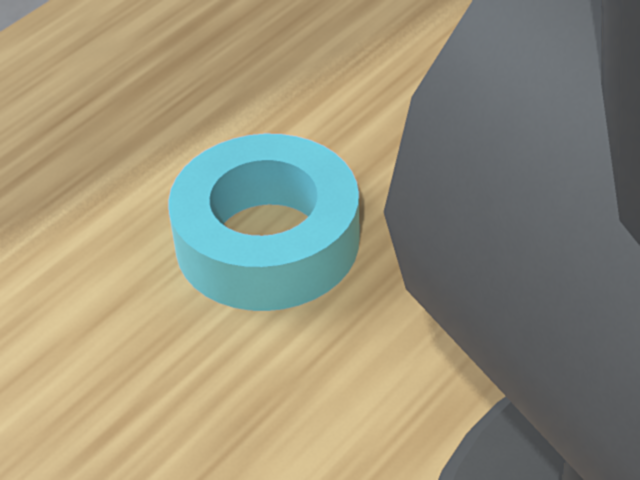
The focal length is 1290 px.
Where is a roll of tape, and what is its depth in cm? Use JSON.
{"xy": [268, 259], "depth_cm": 36.4}
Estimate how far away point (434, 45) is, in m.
0.459
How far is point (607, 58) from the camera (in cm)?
17.1
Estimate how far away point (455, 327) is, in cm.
22.4
